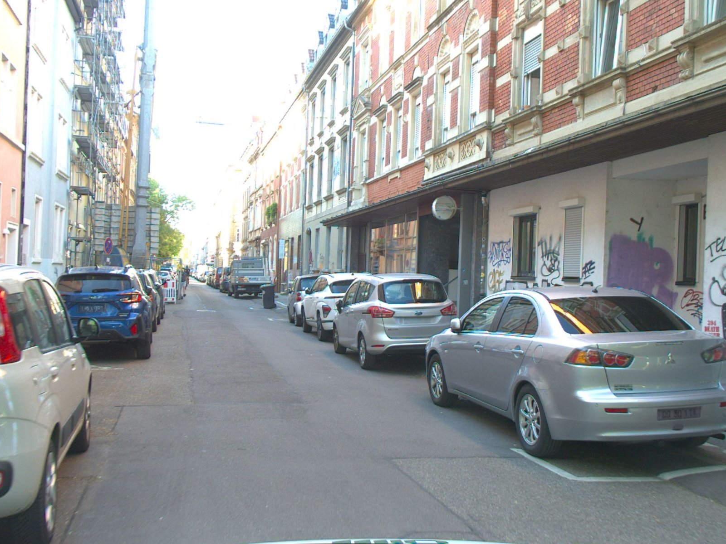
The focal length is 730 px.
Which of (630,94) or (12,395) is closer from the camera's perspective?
(12,395)

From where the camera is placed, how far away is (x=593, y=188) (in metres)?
13.1

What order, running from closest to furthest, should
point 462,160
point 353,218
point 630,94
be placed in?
point 630,94 → point 462,160 → point 353,218

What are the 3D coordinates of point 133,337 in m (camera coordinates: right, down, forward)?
(-3.80, 1.03, 12.07)

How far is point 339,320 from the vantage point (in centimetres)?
1499

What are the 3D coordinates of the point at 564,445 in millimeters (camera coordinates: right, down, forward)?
(1779, 1464, 6509)

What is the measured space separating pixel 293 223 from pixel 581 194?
35210 mm

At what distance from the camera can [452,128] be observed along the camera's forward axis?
19826 millimetres

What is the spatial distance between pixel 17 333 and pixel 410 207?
1843 centimetres

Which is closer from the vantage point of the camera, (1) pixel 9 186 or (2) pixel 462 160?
(2) pixel 462 160

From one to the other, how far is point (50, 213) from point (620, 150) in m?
22.1

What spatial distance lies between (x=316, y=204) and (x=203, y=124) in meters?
8.18

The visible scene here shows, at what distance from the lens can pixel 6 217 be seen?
20835mm

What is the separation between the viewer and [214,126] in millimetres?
34151

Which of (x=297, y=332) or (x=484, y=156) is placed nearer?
(x=484, y=156)

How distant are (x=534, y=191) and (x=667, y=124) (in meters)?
5.61

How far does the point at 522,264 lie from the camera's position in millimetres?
15831

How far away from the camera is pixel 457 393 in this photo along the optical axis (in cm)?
901

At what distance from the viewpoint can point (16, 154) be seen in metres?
21.7

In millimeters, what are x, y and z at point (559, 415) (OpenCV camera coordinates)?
(1706, 1182, 6386)

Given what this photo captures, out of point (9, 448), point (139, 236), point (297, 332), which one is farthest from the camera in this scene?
point (139, 236)

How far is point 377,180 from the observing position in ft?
90.5

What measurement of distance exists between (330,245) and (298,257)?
29.7 feet
